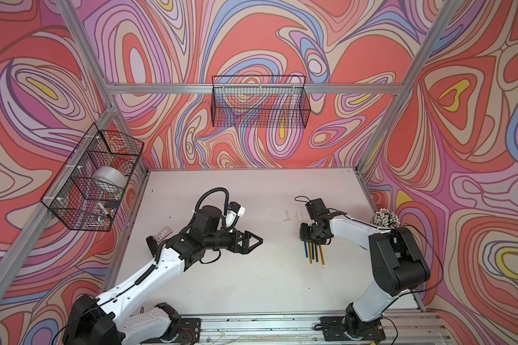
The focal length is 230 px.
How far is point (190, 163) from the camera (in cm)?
123.0
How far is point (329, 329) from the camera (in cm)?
74.6
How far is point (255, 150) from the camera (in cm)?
118.7
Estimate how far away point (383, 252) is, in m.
0.485
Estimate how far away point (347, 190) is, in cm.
113.8
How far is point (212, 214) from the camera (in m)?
0.595
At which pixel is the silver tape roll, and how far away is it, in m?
(113, 180), 0.739 m
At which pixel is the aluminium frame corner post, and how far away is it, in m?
(143, 167), 1.223 m
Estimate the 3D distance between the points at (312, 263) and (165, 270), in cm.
61.0
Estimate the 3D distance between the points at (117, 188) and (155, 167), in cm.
55.1
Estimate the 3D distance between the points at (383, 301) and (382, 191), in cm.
67.9
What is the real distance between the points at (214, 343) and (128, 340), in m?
0.348
